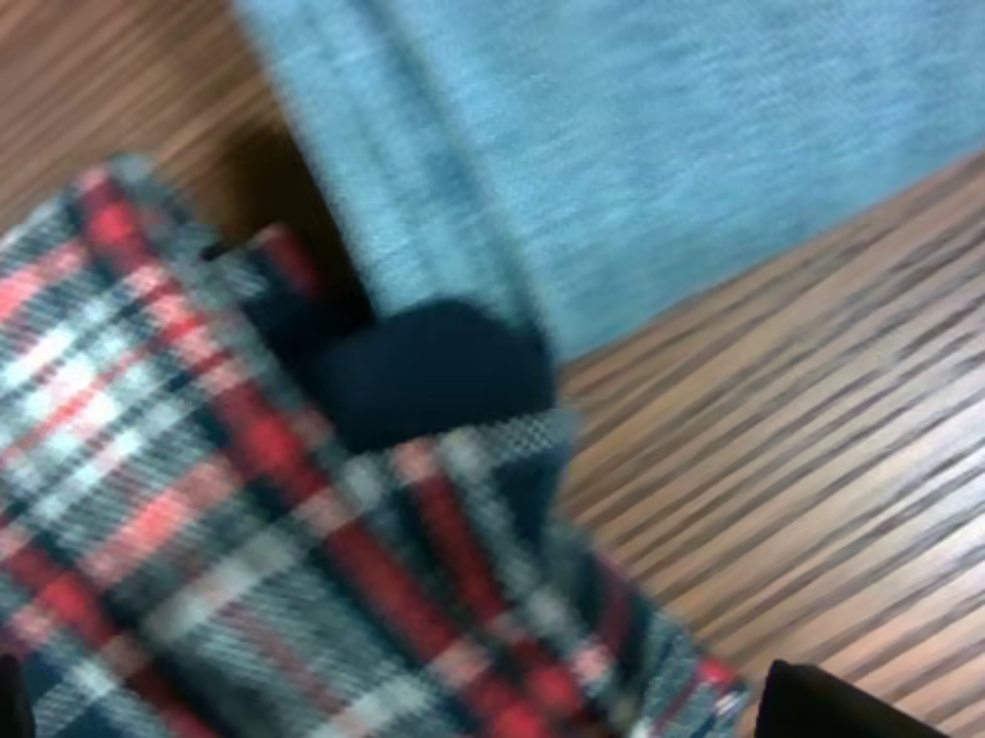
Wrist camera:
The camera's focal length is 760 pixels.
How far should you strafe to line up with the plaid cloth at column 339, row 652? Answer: Left: 0.4 inches
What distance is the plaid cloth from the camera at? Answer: 3.9 inches
